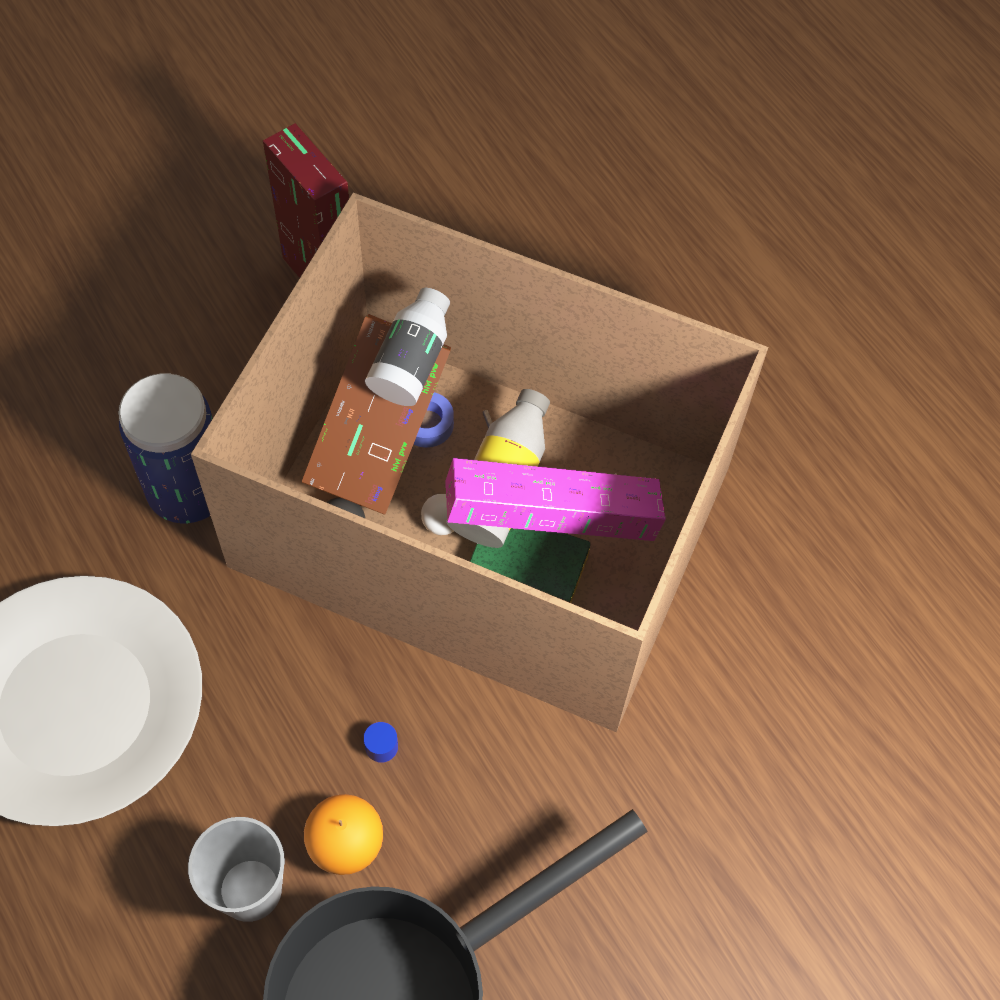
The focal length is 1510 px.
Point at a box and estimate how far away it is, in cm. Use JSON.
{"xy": [302, 194], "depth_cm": 142.8}
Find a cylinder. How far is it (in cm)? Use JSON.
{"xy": [381, 742], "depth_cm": 133.5}
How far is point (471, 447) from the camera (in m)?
1.50
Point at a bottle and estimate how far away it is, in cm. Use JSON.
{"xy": [410, 349], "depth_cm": 133.9}
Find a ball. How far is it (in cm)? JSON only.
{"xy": [436, 515], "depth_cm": 142.4}
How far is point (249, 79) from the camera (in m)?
1.72
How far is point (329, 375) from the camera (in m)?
1.49
